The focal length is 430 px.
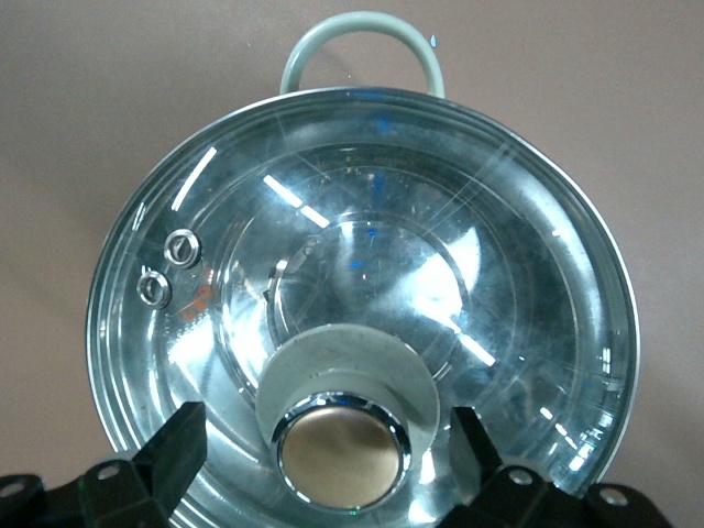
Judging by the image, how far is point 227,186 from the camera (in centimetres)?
18.2

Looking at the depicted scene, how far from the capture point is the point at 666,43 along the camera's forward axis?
273 millimetres

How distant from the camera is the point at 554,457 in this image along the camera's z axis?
196 millimetres

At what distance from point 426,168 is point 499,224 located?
0.040 meters

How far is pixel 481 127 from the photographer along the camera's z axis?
159mm

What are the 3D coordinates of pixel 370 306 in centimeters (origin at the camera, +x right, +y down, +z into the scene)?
(0.7, 1.8, 20.3)

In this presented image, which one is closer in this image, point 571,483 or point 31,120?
point 571,483

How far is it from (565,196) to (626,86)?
178 millimetres

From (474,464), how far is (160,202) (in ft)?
0.500

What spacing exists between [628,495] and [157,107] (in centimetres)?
33.4

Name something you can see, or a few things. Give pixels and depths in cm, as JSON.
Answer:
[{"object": "tan knob", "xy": [338, 449], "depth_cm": 13.4}]

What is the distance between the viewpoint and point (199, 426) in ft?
0.478

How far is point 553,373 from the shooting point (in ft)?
0.636

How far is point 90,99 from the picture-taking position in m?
0.304

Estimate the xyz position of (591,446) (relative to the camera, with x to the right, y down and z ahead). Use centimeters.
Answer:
(10.6, 8.0, 18.9)

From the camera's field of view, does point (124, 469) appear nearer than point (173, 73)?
Yes

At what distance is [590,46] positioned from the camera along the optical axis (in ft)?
0.905

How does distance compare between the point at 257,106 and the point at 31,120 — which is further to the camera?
the point at 31,120
